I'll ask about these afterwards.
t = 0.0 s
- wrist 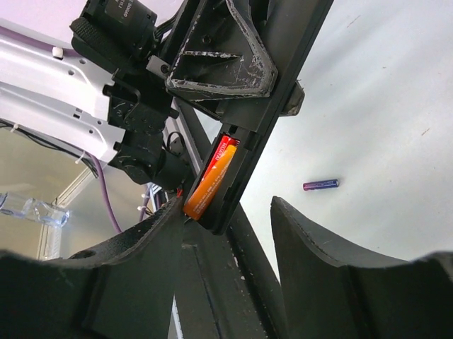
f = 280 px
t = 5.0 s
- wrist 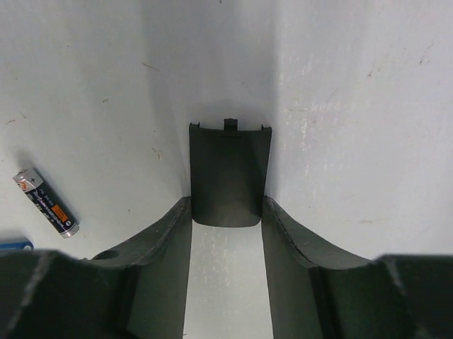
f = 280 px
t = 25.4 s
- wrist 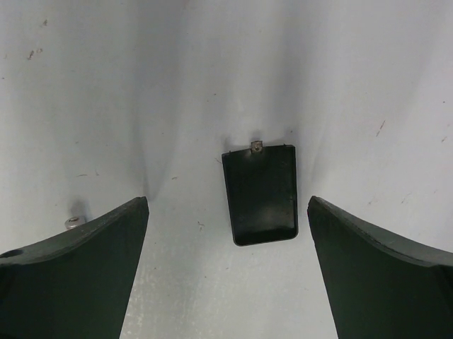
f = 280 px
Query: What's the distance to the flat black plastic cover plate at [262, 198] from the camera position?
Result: 15.8cm
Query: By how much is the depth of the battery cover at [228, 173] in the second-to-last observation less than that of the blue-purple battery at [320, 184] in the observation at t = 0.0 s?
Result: 21.2cm
